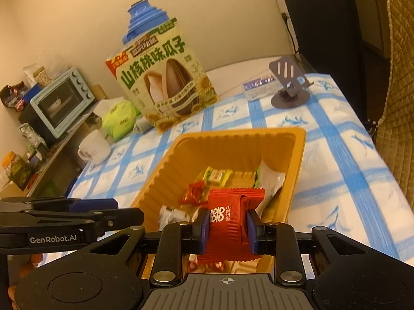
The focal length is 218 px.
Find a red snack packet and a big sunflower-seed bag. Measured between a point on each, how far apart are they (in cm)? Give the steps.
Red snack packet: pixel (232, 216), depth: about 13.3 cm
Big sunflower-seed bag: pixel (161, 78), depth: about 47.7 cm
Gap in the image plane: about 28.6 cm
Depth gap = 47.7 - 13.3 = 34.4 cm
Distance = sqrt(gap in the image plane^2 + depth gap^2) = sqrt(28.6^2 + 34.4^2) = 44.7 cm
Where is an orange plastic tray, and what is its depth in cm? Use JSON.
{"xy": [297, 147], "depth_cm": 24.8}
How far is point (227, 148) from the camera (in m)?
0.33
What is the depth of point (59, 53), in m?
1.01
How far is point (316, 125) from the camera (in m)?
0.35
